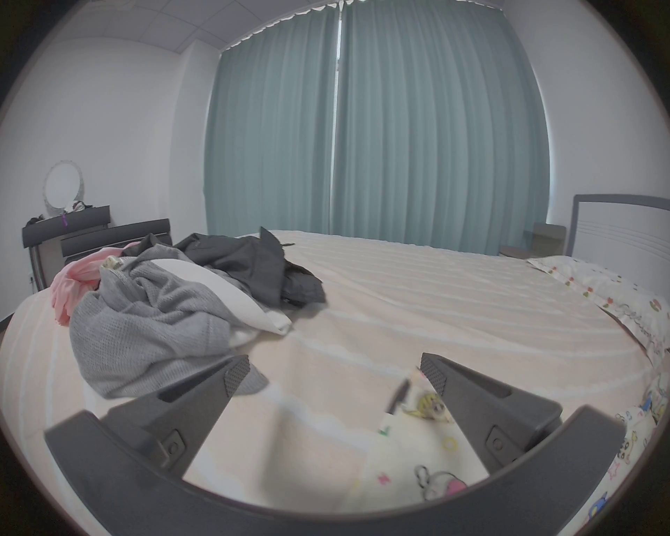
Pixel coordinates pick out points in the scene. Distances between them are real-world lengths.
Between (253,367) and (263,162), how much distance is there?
5.747ft

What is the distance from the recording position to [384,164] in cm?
110.4

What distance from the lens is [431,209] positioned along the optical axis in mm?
1075

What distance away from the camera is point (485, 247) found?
3.340ft

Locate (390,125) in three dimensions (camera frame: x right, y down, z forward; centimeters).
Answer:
(38.7, -97.1, 100.5)

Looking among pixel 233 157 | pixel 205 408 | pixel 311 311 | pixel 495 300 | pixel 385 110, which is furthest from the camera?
pixel 233 157

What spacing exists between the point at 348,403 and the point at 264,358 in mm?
94

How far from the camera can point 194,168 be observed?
1618mm

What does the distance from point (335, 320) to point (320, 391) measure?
11.3 centimetres

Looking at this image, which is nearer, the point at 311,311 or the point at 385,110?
the point at 311,311

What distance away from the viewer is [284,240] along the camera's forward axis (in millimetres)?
851

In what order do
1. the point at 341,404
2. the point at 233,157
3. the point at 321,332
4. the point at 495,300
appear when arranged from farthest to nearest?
the point at 233,157 → the point at 495,300 → the point at 321,332 → the point at 341,404

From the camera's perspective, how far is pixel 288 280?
231 mm

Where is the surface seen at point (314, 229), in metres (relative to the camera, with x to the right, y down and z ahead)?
(-0.149, -0.304, 1.402)

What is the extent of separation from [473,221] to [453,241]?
196 mm

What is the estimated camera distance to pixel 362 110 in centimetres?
103.2

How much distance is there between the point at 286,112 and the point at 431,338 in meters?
1.83

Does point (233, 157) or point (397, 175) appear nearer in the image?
point (397, 175)

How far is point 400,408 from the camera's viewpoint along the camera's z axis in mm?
114

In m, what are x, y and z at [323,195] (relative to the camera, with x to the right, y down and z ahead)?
(-0.077, -0.547, 1.309)

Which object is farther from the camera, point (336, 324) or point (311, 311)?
point (311, 311)

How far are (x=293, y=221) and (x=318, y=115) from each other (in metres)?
0.88

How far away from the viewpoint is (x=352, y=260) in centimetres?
54.6
